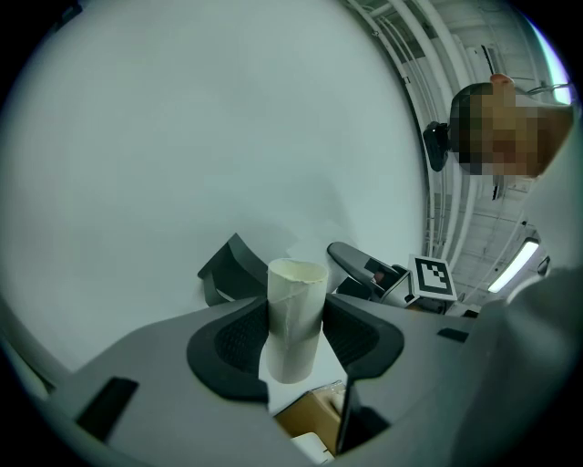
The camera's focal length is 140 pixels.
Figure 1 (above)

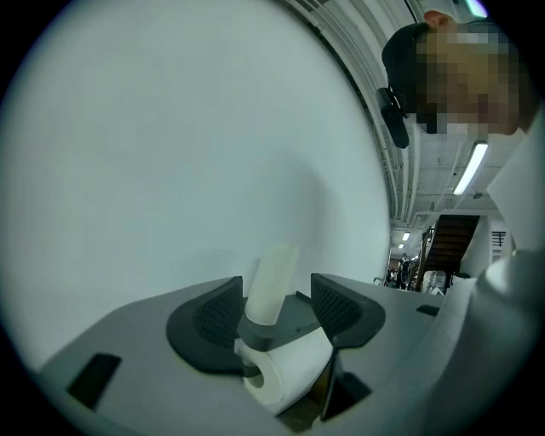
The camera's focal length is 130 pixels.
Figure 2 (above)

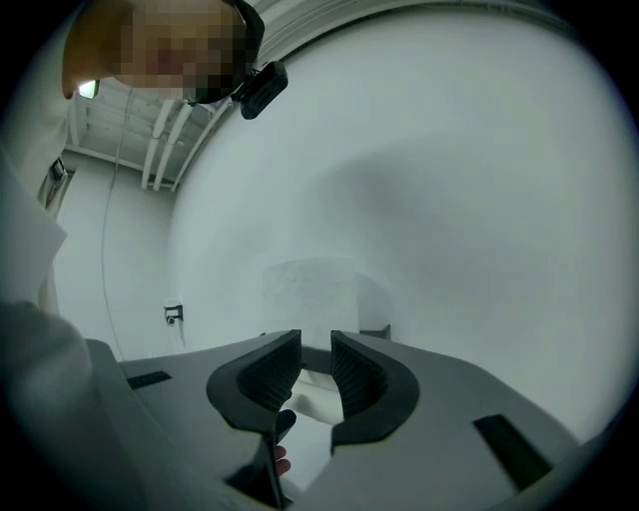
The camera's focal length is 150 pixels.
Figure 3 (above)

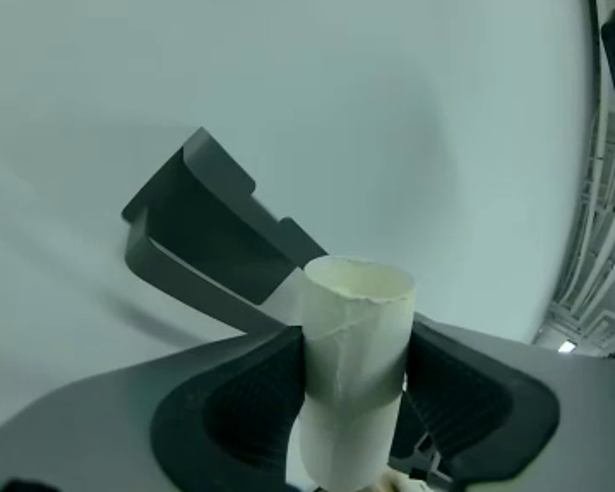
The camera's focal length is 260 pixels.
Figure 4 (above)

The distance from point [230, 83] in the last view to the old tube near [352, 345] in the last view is twenty-one centimetres.
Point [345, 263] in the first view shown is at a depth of nineteen centimetres.
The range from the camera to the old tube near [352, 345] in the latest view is eight centimetres.
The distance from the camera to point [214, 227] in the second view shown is sixteen centimetres.
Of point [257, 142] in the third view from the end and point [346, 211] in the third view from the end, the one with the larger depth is point [346, 211] in the third view from the end.
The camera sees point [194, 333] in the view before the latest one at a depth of fifty-six centimetres.
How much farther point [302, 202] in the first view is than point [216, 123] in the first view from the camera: eleven centimetres.
